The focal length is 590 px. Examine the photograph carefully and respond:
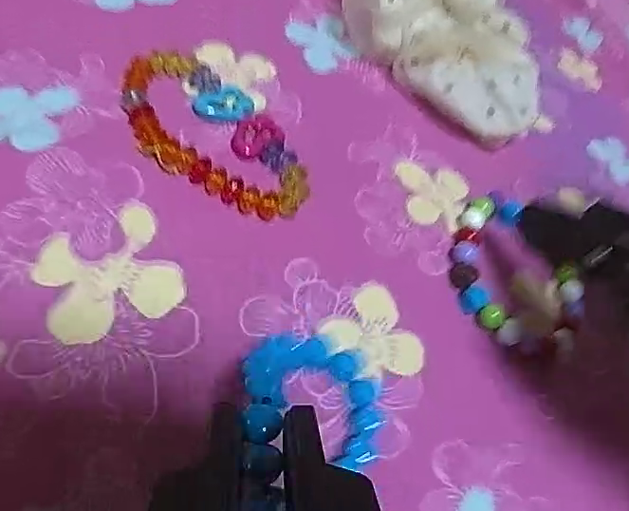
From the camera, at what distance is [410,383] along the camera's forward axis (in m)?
0.184

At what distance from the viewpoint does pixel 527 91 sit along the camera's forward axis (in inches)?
10.44

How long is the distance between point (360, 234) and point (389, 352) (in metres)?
0.045

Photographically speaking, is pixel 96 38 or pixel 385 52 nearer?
pixel 96 38

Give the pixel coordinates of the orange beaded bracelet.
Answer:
[208, 136]

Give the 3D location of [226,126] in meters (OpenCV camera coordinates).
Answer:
(-0.032, -0.048, 0.213)

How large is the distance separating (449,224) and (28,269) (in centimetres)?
15.5

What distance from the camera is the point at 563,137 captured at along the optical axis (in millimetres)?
297

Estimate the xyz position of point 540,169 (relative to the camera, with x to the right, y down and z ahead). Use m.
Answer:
(0.112, -0.043, 0.272)

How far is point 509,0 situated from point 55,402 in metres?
0.381

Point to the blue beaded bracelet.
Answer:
(313, 371)

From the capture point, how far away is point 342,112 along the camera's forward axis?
239 millimetres

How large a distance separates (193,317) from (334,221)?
64 millimetres

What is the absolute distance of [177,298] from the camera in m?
0.170

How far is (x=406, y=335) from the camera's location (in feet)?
0.634

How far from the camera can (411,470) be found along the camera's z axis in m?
0.169

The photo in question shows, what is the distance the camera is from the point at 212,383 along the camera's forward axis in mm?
161

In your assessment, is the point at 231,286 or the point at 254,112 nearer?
the point at 231,286

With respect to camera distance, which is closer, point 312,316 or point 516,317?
point 312,316
